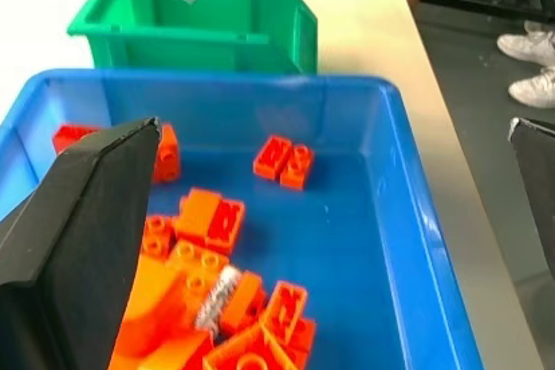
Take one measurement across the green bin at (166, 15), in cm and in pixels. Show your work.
Physical span ≈ 18.4 cm
Edge pixels: (78, 13), (316, 20)
Apparent span = √((316 − 78)² + (20 − 13)²) = 238 px
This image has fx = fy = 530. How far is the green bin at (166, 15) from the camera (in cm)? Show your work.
Depth = focal length × physical span ÷ apparent span = 530 × 18.4 ÷ 238 = 41.0 cm
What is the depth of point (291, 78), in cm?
33.4
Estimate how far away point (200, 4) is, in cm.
44.2
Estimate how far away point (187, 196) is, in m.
0.317
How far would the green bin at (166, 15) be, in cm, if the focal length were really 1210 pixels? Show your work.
Depth = focal length × physical span ÷ apparent span = 1210 × 18.4 ÷ 238 = 93.5 cm
